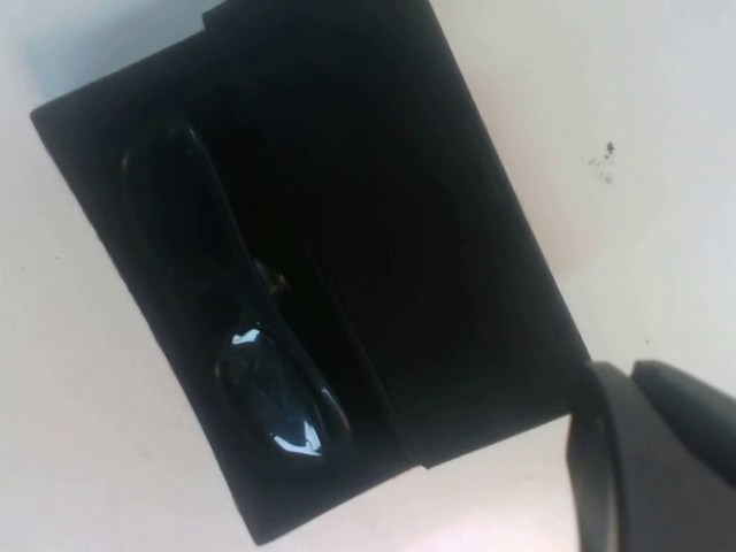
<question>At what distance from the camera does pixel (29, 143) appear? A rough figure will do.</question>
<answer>Roughly 0.27m.</answer>
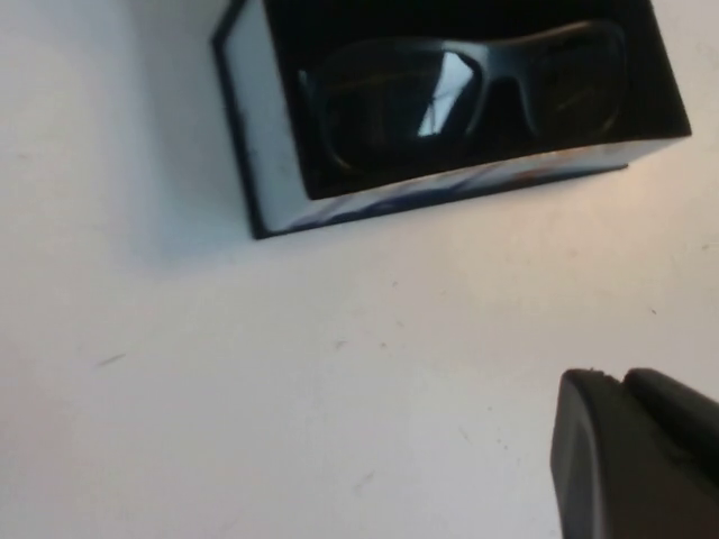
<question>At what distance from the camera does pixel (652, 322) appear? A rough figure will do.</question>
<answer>Roughly 0.27m.</answer>
